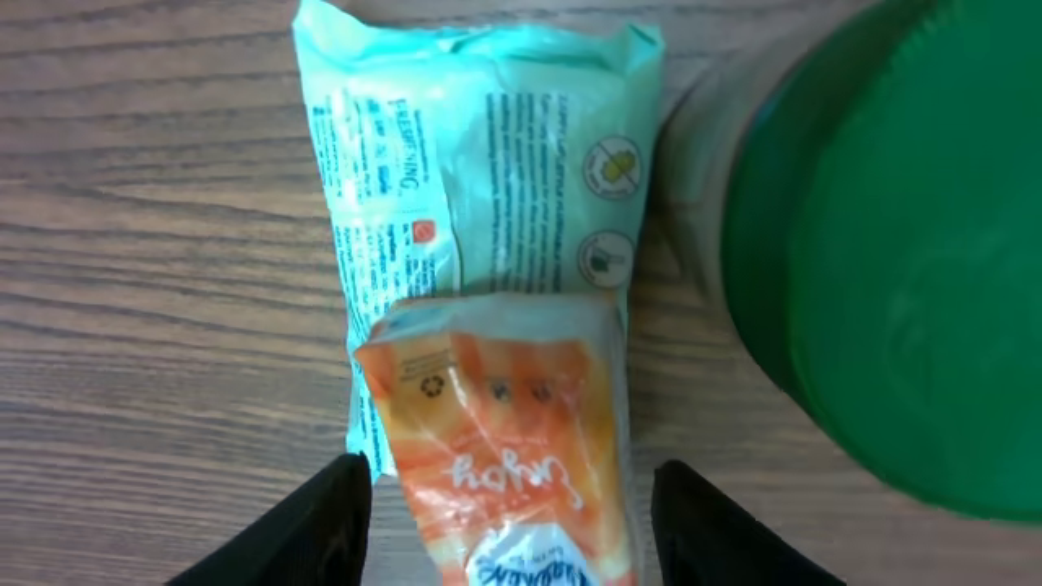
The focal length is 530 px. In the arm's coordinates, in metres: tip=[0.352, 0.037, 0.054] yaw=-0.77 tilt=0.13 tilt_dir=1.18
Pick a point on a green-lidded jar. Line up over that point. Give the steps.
Green-lidded jar: pixel (849, 179)
Where the gripper would land: (517, 457)
Error right in the picture: about 0.035 m
Error up in the picture: about 0.056 m
Picture right, in the arm's axes = (cos(yaw), sin(yaw)) = (cos(-0.77), sin(-0.77)) = (0.718, -0.696)
Picture up, in the arm's axes = (-sin(yaw), cos(yaw)) = (0.696, 0.718)
Move = error right * picture right + error up * picture up = 0.035 * (0.718, -0.696) + 0.056 * (0.696, 0.718) = (0.064, 0.016) m
Target = tip + move = (0.352, 0.037) + (0.064, 0.016) = (0.416, 0.053) m
Length of the move = sqrt(0.064^2 + 0.016^2) = 0.066 m
Lined up before moving (within 0.02 m)? 0.066 >= 0.02, so no
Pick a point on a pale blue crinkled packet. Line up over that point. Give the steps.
Pale blue crinkled packet: pixel (482, 124)
Where the gripper would land: (517, 457)
Error right in the picture: about -0.009 m
Error up in the picture: about 0.061 m
Picture right, in the arm's axes = (cos(yaw), sin(yaw)) = (cos(-0.77), sin(-0.77)) = (0.718, -0.696)
Picture up, in the arm's axes = (-sin(yaw), cos(yaw)) = (0.696, 0.718)
Move = error right * picture right + error up * picture up = -0.009 * (0.718, -0.696) + 0.061 * (0.696, 0.718) = (0.036, 0.050) m
Target = tip + move = (0.352, 0.037) + (0.036, 0.050) = (0.388, 0.087) m
Length of the move = sqrt(0.036^2 + 0.050^2) = 0.062 m
Lined up before moving (within 0.02 m)? 0.062 >= 0.02, so no
